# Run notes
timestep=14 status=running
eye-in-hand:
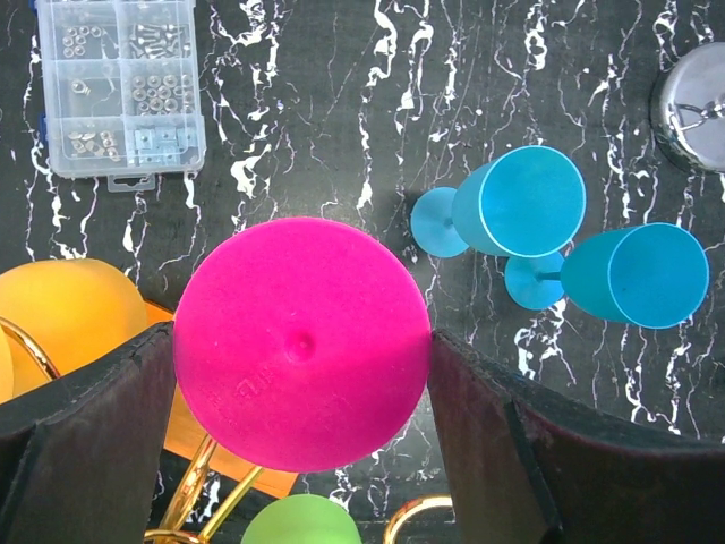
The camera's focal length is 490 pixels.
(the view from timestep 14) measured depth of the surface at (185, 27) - 43.7 centimeters.
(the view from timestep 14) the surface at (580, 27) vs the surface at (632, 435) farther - The surface at (580, 27).
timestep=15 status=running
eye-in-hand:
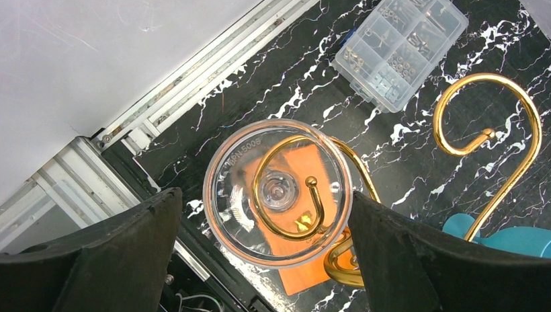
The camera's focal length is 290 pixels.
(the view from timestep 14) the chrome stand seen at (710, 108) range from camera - 58.4 centimeters.
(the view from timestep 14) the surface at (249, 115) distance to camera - 48.5 centimeters.
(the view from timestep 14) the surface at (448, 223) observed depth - 52.4 centimeters.
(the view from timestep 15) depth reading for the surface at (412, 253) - 8.3 centimeters.
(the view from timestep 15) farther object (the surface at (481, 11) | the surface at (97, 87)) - The surface at (481, 11).
